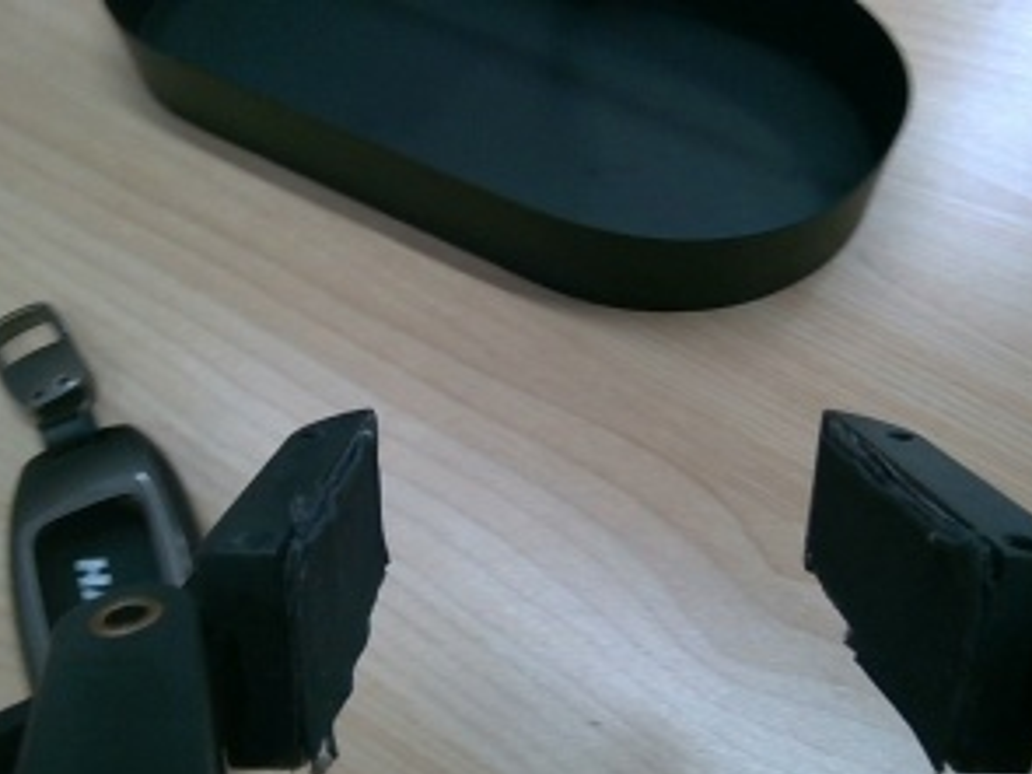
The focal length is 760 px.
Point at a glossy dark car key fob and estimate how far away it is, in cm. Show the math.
Pixel: (103, 513)
Edges: (16, 494), (172, 475)
Span in pixels = √((172 − 16)² + (494 − 475)²) = 157 px
Real span ≈ 3.6 cm
Depth = focal length × real span ÷ span in pixels = 760 × 3.6 ÷ 157 = 17.4 cm
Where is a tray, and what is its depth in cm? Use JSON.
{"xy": [638, 148], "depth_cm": 26.0}
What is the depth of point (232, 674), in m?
0.067
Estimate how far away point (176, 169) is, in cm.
26.0
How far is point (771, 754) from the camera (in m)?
0.162
